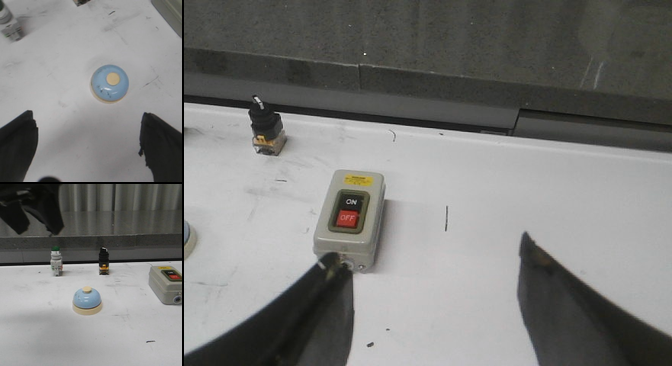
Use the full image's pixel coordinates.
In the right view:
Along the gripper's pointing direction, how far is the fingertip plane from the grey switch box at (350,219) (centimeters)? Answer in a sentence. In the pointing direction, the distance still to close between the jaws and the grey switch box at (350,219) is 22.5 centimeters.
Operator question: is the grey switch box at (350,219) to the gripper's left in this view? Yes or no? yes
